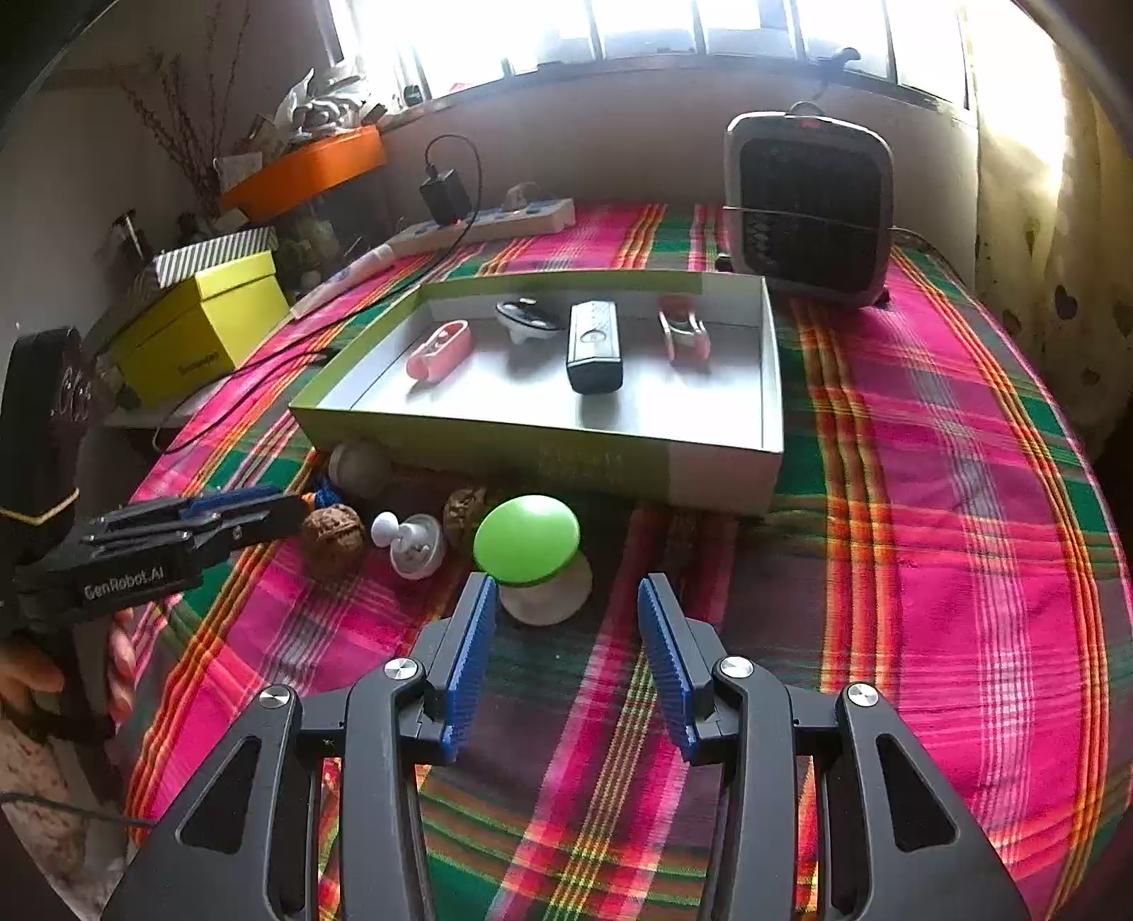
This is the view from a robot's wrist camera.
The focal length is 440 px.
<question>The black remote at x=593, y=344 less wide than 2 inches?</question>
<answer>yes</answer>
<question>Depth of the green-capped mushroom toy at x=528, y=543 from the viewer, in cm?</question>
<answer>13.0 centimeters</answer>
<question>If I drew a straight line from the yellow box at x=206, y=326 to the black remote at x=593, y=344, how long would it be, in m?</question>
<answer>0.453 meters</answer>
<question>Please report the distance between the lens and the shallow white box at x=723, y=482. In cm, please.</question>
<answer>14.1 centimeters</answer>
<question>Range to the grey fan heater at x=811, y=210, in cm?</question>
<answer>20.1 centimeters</answer>
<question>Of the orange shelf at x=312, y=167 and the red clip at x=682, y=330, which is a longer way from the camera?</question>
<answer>the orange shelf</answer>
